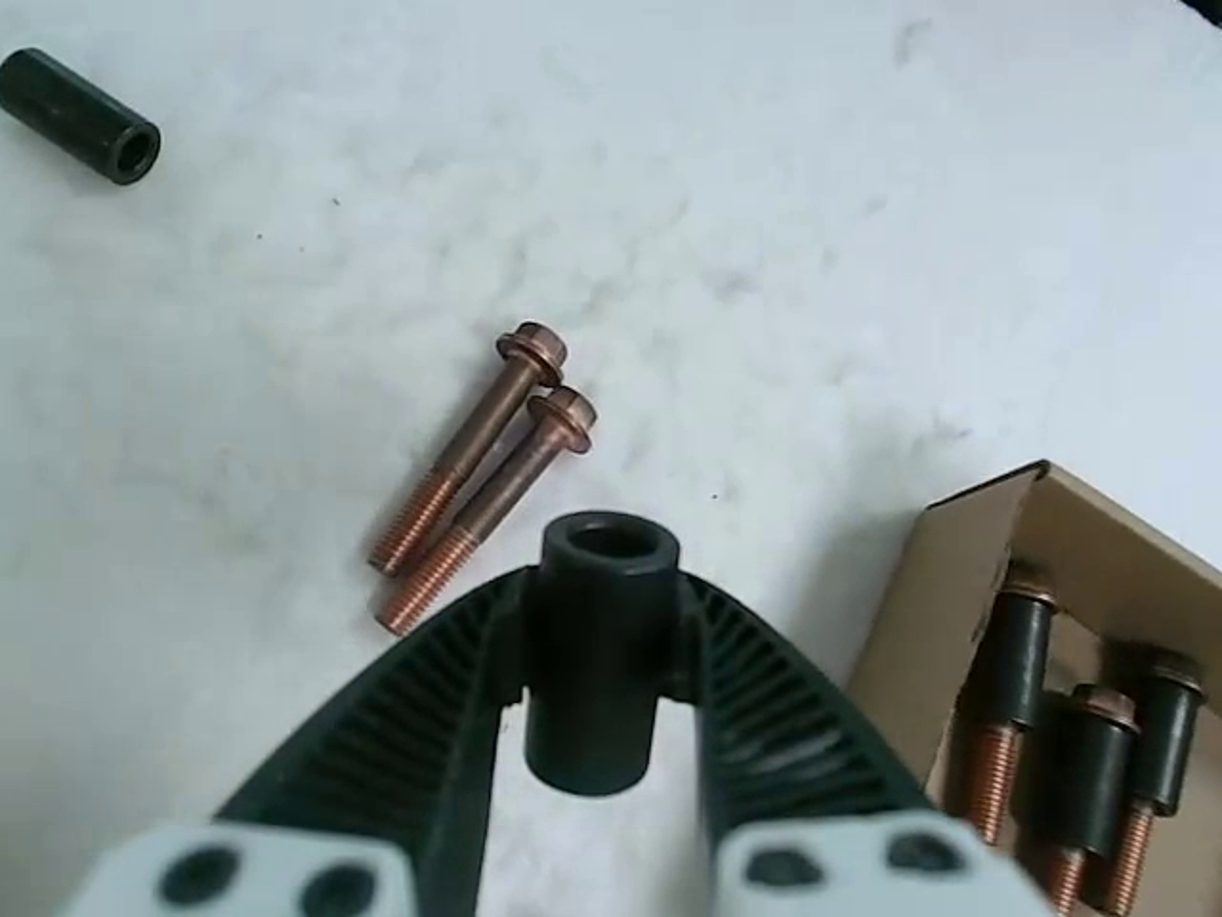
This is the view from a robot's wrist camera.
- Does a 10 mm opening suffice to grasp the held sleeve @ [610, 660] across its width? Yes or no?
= No.
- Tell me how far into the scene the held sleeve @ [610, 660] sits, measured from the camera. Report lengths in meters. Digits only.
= 0.120
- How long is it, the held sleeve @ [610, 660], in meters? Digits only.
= 0.042
